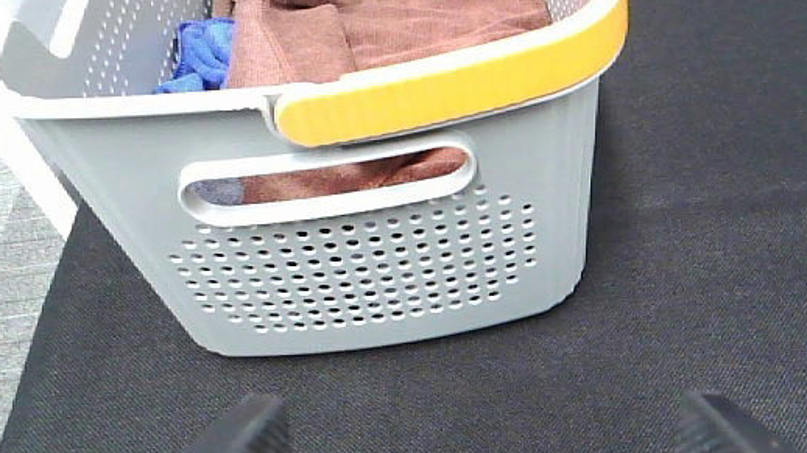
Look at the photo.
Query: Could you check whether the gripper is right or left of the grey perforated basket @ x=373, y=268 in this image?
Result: right
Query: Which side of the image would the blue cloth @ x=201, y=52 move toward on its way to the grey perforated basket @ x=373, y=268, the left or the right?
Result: right
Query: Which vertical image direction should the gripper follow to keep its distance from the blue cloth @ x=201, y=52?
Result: down
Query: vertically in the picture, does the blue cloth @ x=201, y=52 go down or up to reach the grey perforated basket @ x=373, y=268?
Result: down
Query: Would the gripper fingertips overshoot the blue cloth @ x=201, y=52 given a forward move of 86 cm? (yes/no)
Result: yes
